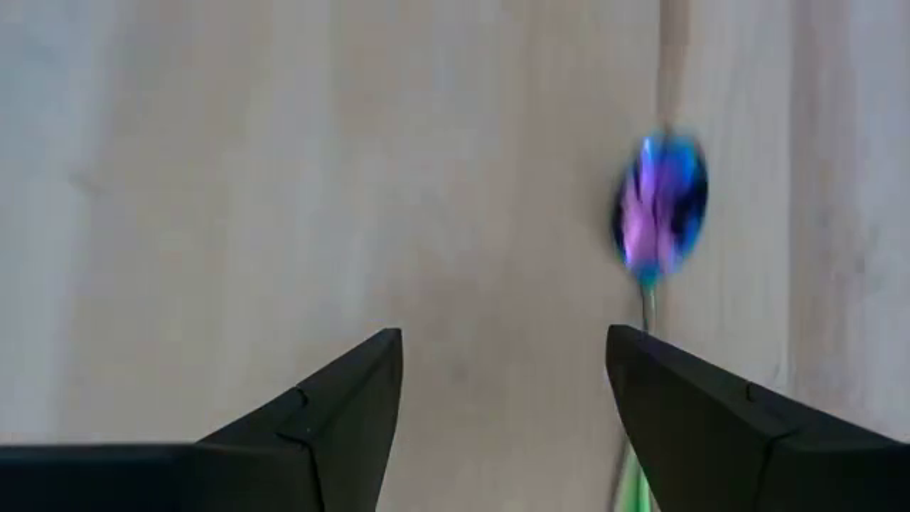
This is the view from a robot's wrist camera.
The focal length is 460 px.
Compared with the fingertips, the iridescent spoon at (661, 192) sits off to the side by 6.1 cm to the right.
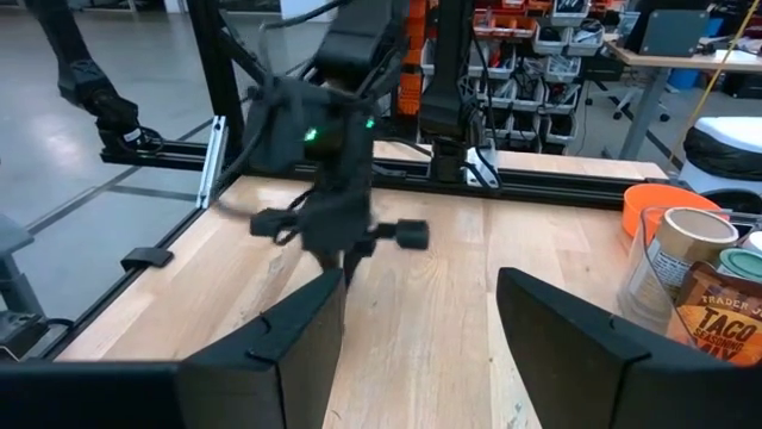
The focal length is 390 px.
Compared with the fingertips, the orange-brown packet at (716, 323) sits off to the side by 25.1 cm to the right.
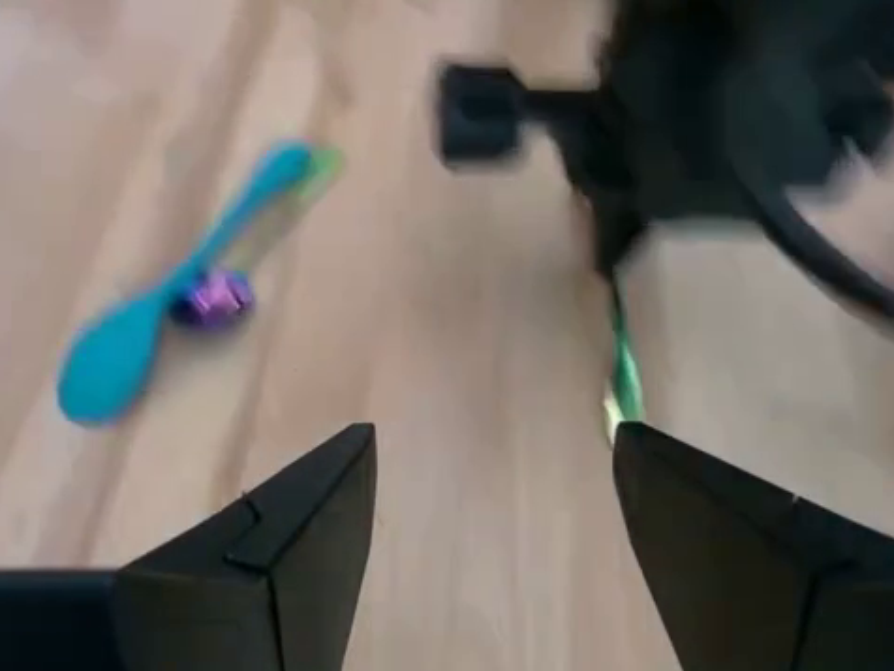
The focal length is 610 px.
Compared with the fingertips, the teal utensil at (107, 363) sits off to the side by 14.2 cm to the left.
